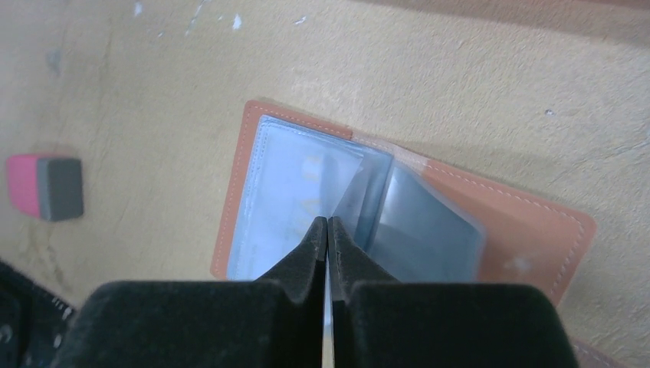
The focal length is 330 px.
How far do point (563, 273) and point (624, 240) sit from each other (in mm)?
25

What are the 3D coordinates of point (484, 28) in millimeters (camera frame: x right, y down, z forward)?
(62, -65, 134)

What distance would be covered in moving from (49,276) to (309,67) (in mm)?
272

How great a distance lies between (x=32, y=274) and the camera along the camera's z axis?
10.74 inches

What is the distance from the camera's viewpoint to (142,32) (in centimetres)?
19.6

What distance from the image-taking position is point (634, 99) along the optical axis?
0.394 feet

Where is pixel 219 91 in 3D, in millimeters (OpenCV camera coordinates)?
(-62, -54, 183)

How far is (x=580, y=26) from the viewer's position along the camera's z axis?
0.12m

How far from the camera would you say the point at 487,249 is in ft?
0.47

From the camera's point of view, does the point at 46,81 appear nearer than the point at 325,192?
No

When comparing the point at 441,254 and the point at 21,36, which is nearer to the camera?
the point at 441,254

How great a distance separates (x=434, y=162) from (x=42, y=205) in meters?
0.25

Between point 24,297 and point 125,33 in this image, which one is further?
point 24,297

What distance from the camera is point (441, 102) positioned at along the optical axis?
144 millimetres

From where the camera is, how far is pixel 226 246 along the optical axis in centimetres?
19.6

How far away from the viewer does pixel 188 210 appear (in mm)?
203

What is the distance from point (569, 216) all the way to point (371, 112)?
0.305 feet

